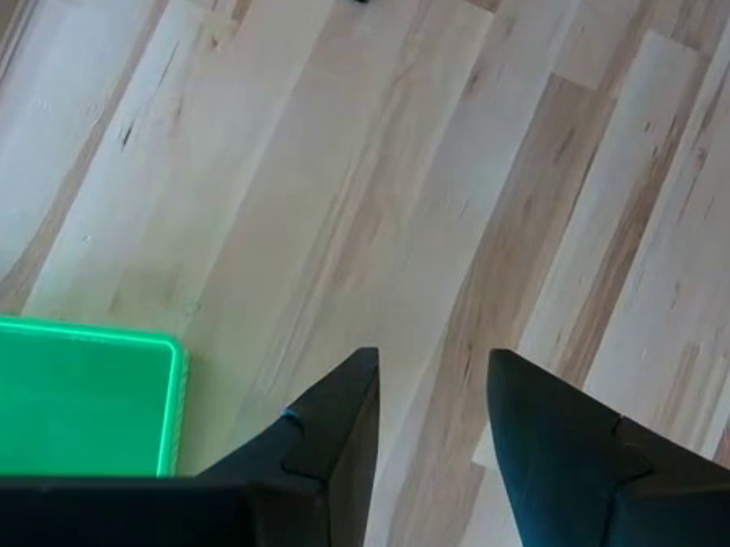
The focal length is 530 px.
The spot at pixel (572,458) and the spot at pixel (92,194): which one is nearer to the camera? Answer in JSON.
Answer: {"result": "spot at pixel (572,458)"}
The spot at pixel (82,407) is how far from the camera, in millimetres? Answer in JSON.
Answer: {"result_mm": 302}
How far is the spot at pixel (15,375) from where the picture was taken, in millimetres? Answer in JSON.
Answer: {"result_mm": 303}
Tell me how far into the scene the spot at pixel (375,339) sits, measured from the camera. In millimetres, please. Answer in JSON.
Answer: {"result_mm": 302}
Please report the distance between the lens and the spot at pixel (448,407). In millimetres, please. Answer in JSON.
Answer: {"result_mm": 299}
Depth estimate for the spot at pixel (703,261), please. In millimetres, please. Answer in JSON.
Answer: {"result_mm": 301}
